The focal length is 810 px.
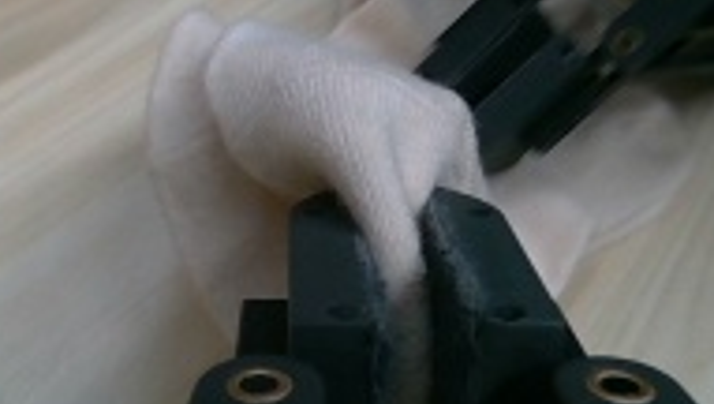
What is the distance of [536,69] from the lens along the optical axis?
0.183 meters

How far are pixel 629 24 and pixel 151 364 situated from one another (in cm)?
11.8

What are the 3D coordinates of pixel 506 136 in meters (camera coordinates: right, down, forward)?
(0.033, -0.015, 0.183)

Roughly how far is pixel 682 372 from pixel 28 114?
158 mm

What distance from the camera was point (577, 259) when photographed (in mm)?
195

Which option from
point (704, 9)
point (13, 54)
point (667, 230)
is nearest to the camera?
point (704, 9)

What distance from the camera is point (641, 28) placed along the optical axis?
17.0cm

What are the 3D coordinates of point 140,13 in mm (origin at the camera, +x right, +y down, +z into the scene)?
(-56, -49, 206)

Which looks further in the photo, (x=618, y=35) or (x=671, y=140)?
(x=671, y=140)

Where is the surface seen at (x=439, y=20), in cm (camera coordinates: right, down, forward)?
(2.3, -5.1, 23.1)

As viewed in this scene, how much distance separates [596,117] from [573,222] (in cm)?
4.2

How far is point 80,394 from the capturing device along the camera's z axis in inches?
5.71

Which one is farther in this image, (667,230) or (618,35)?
(667,230)

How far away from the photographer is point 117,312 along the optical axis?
0.513 ft

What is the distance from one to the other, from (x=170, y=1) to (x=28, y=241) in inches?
3.19

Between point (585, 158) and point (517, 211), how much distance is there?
0.033 m

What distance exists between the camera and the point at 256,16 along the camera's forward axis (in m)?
0.217

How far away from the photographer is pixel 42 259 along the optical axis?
0.520 feet

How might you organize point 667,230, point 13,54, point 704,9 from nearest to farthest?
point 704,9 < point 13,54 < point 667,230

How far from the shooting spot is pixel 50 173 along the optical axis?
171mm

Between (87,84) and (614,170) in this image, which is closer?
(87,84)

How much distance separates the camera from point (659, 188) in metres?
0.218
